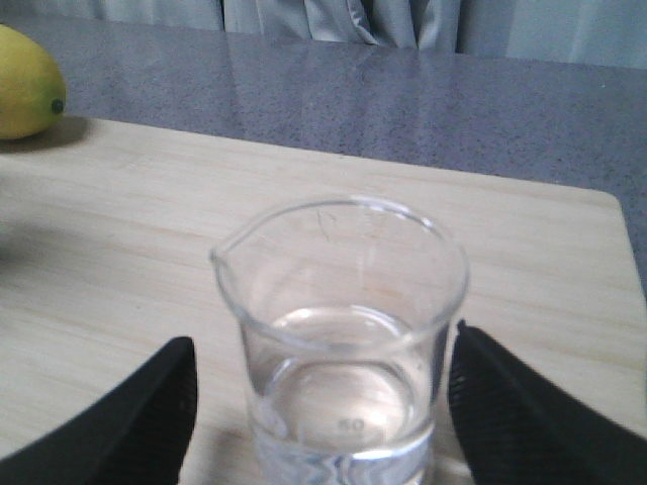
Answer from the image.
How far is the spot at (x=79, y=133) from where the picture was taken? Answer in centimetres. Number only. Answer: 30.2
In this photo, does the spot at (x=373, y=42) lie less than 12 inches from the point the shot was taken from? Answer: No
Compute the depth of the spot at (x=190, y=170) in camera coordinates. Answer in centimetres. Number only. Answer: 26.3
